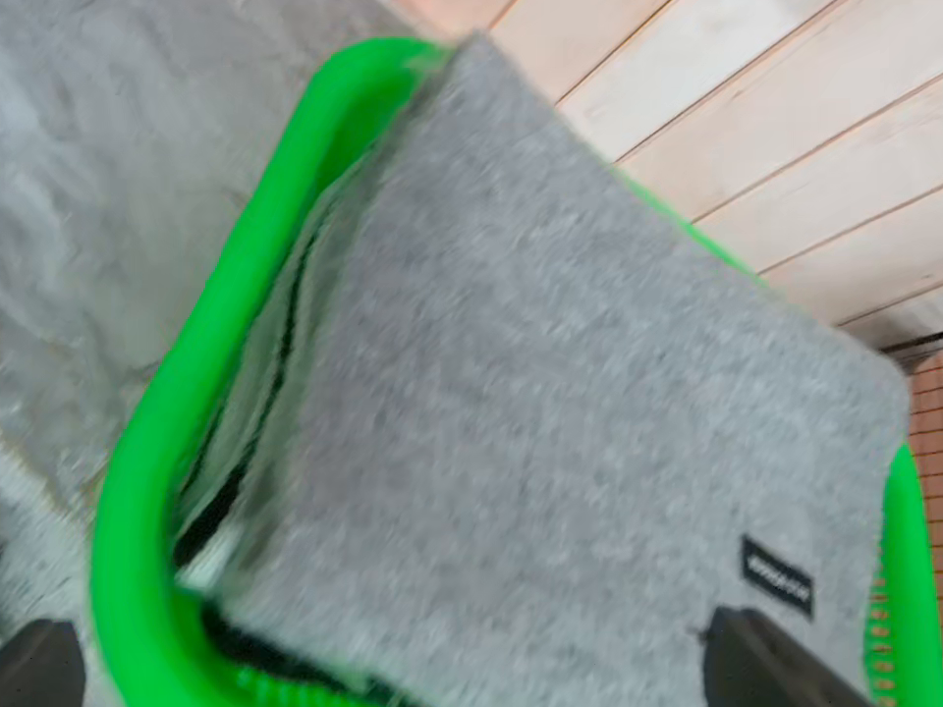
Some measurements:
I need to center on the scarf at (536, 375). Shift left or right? right
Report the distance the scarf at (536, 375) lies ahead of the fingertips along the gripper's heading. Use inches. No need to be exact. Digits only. 5
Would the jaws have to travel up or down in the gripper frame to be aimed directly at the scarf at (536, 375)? down
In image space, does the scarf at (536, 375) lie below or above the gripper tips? above
